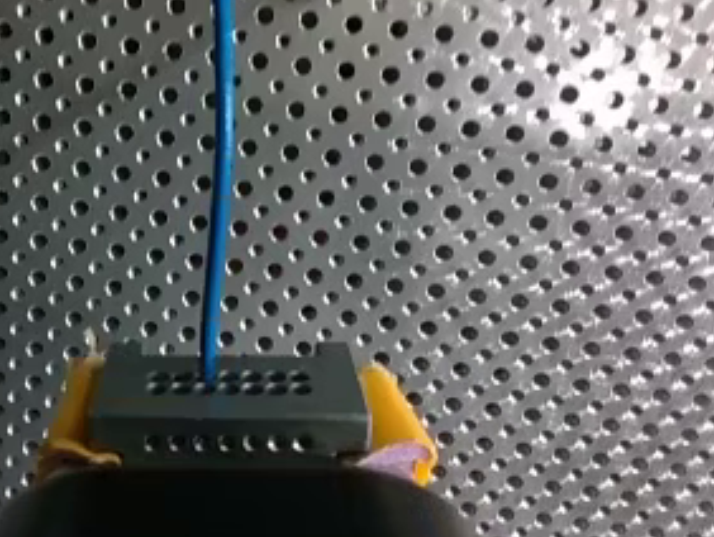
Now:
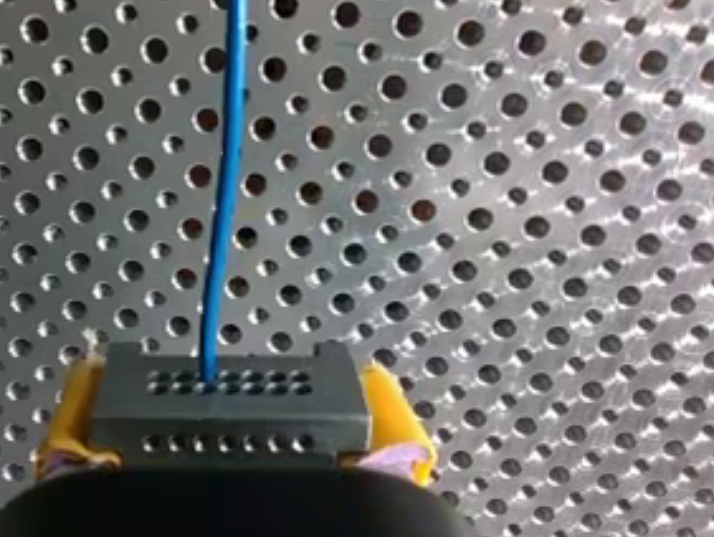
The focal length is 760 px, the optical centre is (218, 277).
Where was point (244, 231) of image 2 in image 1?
hidden
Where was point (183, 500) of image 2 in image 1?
on the gripper
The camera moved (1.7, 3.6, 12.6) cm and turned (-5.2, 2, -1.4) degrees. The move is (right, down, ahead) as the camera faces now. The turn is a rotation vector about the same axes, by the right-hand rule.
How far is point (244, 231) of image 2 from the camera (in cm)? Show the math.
Same point in image 1: hidden, so can't triangulate
Estimated depth ≈ 28.2 cm
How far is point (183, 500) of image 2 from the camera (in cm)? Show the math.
Same point in image 1: it moves with the camera, so can't triangulate
Estimated depth ≈ 8.0 cm
